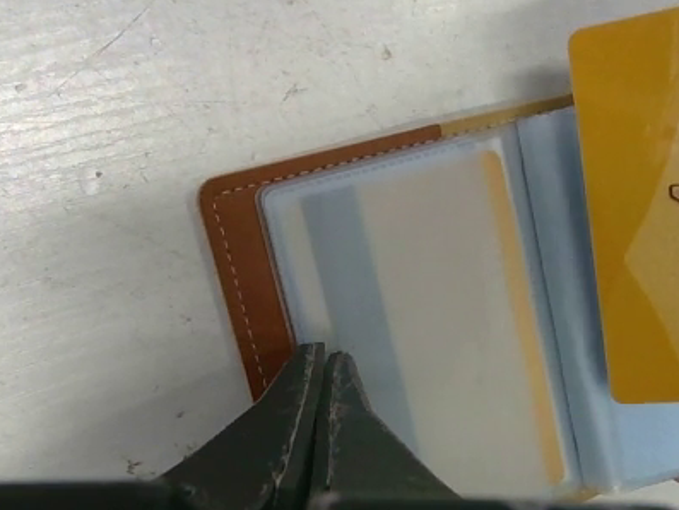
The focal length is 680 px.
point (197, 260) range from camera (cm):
14.6
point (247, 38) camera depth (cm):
14.7
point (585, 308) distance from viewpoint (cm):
16.0
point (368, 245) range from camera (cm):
15.4
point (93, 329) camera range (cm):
14.0
